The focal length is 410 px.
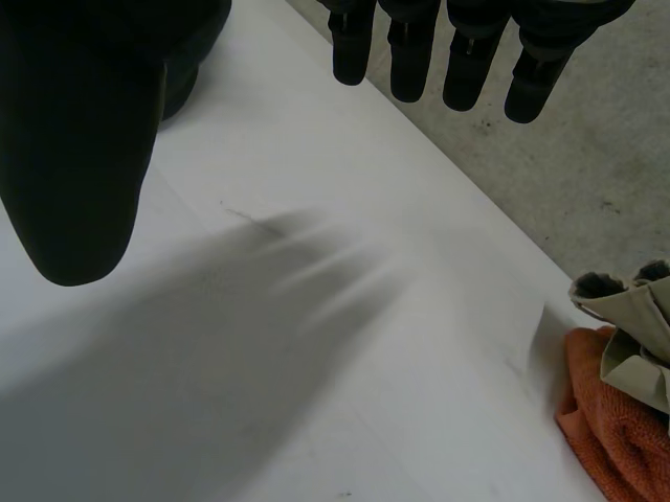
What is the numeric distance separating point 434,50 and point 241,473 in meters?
0.662

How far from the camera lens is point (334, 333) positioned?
0.215 metres

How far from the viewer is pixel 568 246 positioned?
615 mm

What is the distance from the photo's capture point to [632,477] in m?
0.248

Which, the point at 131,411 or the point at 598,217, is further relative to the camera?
the point at 598,217

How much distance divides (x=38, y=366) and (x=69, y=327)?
0.016 meters

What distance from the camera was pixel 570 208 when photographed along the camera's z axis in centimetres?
60.3

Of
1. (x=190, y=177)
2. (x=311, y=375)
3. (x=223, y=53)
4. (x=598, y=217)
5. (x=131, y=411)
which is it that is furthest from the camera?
(x=598, y=217)

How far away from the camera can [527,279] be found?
0.471 metres

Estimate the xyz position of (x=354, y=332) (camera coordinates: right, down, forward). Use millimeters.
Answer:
(12, 46, 225)

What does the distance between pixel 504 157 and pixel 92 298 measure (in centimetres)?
61.6

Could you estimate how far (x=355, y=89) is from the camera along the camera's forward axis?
596mm

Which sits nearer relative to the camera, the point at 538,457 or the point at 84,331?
the point at 84,331

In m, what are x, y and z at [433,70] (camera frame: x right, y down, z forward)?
(0.162, -0.281, 0.651)

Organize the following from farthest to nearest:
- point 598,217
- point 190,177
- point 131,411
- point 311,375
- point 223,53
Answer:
point 598,217, point 223,53, point 190,177, point 311,375, point 131,411

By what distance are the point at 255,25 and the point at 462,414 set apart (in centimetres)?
48.9

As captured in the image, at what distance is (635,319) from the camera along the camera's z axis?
24.4cm

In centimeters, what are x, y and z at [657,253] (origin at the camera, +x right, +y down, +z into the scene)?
(44.9, 0.8, 56.2)

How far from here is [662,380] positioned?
22.2 centimetres

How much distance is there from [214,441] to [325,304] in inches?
3.86

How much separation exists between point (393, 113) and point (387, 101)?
0.049 meters

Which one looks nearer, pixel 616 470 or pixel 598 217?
pixel 616 470

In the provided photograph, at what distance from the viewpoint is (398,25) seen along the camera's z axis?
0.119 metres
